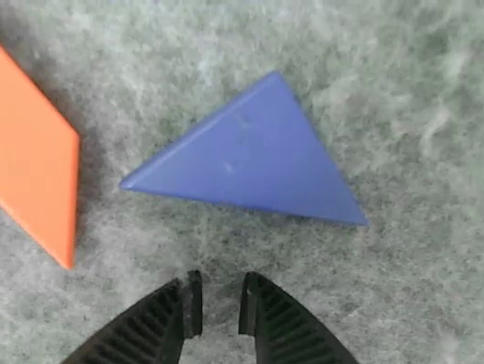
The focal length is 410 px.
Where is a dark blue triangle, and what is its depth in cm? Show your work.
Location: (247, 159)
Endpoints: (243, 206), (262, 77)
Size in the image = sqrt((262 - 243)^2 + (206 - 77)^2) = 130 px
Real size: about 3.1 cm
Depth = focal length * real size / size in the image = 410 * 3.1 / 130 = 9.8 cm
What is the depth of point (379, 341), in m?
0.13
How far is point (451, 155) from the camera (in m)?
0.12
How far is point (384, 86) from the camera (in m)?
0.11
